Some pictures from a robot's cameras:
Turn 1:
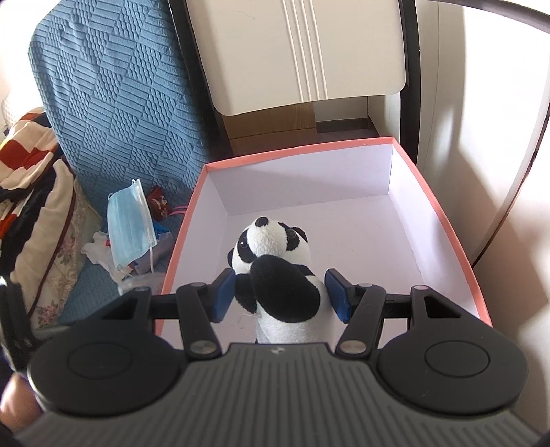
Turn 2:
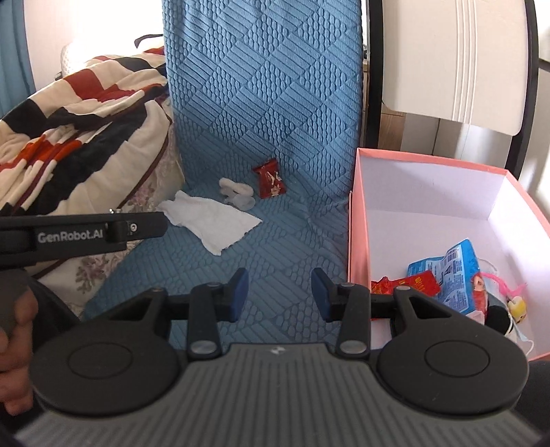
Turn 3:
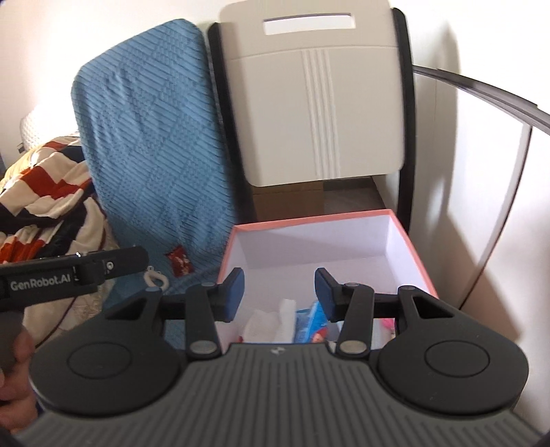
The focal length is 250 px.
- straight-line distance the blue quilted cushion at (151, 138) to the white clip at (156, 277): 0.315 metres
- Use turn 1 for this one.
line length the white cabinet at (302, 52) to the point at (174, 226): 0.390 metres
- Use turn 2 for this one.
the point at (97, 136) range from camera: 0.374 metres
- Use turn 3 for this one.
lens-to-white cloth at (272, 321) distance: 0.393 metres
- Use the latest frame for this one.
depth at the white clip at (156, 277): 0.535 metres
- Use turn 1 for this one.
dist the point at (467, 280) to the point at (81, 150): 0.669 metres
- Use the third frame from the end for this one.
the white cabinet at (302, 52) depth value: 0.304 metres
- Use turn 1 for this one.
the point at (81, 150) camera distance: 0.409 metres
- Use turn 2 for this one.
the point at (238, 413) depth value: 0.037 metres
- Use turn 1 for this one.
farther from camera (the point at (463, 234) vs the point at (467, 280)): The point at (463, 234)
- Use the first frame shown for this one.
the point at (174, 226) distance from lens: 0.477 metres
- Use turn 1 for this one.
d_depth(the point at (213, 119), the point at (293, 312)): 0.255 metres
